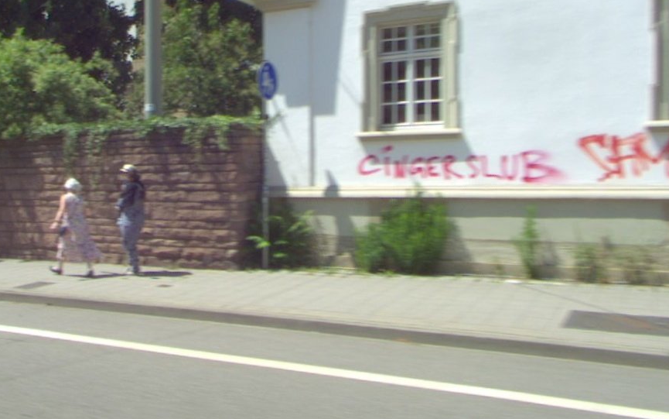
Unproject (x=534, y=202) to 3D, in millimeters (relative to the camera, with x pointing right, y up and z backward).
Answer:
(2698, 104, -11319)

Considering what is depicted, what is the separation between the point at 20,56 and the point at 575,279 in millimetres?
10511

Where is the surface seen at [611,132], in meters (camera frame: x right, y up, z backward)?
(3.61, 1.00, -11.10)

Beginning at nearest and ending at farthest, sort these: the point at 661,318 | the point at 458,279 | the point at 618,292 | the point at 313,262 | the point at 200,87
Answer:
the point at 661,318 → the point at 618,292 → the point at 458,279 → the point at 313,262 → the point at 200,87

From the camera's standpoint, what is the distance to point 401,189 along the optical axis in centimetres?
1203

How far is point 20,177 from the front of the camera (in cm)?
1363

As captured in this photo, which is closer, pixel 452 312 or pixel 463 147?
pixel 452 312

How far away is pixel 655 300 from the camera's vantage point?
10.1m

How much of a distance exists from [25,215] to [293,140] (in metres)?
5.38

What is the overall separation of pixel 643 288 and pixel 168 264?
6899 millimetres

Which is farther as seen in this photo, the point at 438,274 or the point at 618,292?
the point at 438,274

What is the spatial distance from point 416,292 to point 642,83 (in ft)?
13.1

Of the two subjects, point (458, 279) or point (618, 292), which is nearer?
point (618, 292)

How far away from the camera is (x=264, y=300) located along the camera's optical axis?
386 inches

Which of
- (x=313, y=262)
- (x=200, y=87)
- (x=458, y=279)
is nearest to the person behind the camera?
(x=458, y=279)

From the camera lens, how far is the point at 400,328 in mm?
8300

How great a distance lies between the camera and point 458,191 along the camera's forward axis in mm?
11726

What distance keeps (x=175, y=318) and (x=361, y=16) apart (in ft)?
18.7

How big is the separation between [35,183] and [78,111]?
6.20 feet

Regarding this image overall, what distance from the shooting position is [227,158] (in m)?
12.1

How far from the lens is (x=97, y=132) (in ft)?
42.3

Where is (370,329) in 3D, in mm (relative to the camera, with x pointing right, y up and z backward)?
(345, -1210, -8259)

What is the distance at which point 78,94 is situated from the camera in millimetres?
14535
